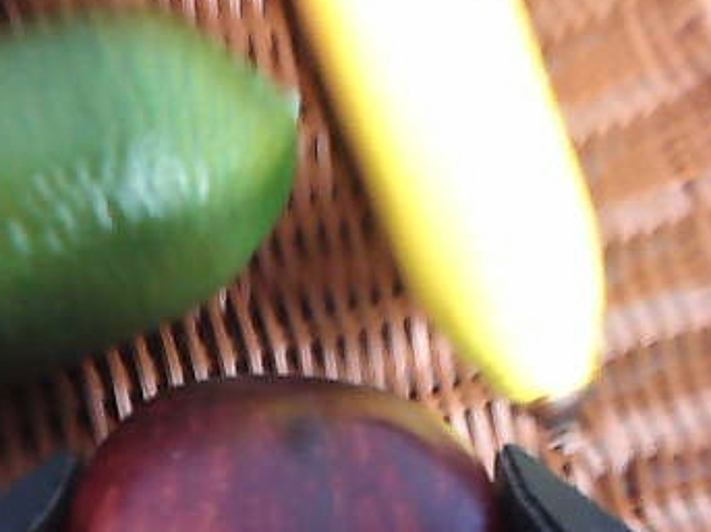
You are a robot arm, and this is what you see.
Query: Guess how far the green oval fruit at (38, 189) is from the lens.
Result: 5.3in
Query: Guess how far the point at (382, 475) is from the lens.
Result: 4.0in
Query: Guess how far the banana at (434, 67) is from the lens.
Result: 6.8in
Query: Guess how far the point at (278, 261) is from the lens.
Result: 7.8in
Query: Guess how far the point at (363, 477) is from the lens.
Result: 4.0in
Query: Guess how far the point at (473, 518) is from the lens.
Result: 4.1in
